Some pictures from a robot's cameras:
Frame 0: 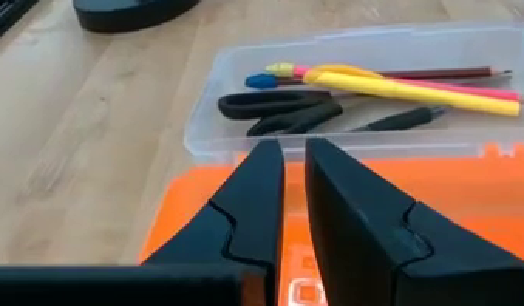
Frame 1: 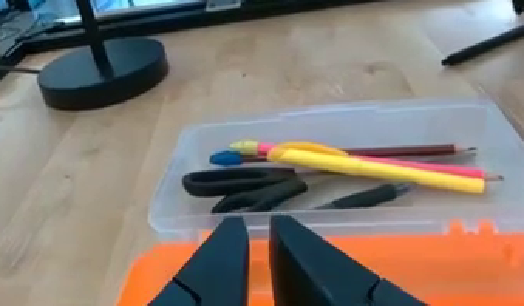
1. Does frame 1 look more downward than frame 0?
No
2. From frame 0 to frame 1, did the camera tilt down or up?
Up
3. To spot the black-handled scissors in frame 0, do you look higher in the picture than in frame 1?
Yes
